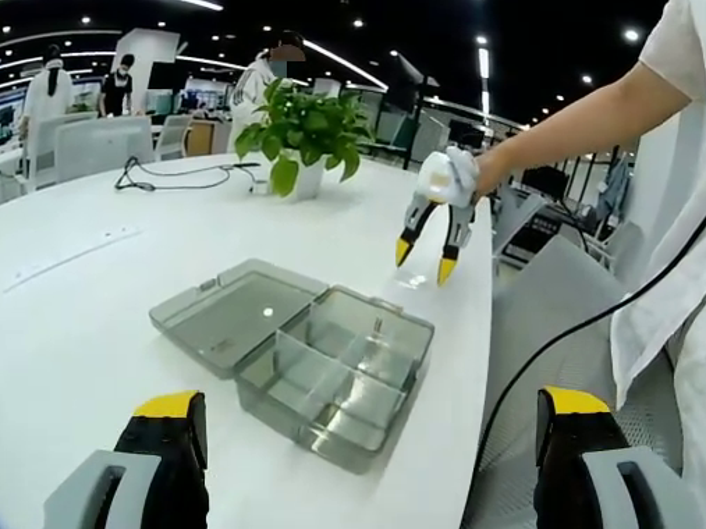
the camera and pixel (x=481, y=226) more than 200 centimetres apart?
no
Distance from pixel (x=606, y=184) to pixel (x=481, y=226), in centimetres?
223.2 centimetres
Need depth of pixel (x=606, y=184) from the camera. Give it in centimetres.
189.2 centimetres
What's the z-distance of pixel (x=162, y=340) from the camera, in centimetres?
23.9 centimetres
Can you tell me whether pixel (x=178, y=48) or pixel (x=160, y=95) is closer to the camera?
pixel (x=160, y=95)
